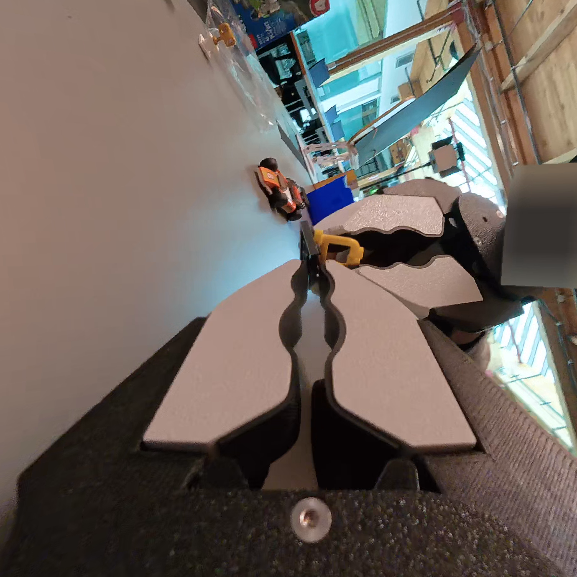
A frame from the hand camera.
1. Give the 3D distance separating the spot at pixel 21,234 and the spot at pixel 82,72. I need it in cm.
Around 9.4 cm.
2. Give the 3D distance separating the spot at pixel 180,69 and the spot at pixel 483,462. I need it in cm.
Around 31.0 cm.
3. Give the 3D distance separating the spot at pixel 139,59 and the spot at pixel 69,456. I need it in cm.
Around 22.4 cm.
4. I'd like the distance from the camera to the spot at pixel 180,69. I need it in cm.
Maybe 26.6 cm.
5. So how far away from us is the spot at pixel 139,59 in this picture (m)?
It's about 0.208 m away.
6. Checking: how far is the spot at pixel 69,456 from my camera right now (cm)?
About 6.4 cm.
